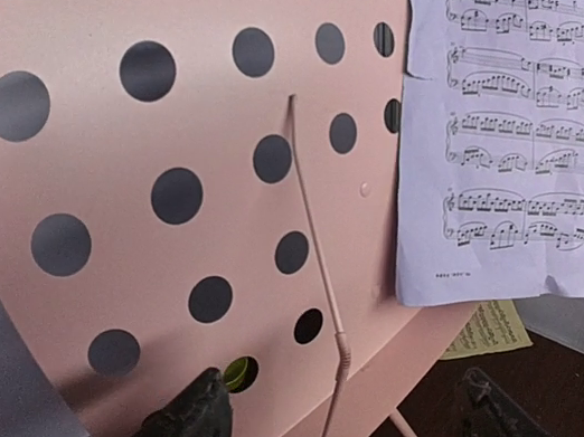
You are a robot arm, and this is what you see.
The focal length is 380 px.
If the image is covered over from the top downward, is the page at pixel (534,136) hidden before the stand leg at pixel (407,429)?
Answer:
Yes.
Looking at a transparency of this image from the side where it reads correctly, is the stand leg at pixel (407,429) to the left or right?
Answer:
Right.
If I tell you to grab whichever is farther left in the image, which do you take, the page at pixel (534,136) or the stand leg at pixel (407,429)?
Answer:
The stand leg.
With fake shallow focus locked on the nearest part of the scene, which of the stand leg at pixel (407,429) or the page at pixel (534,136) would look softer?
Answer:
The stand leg.
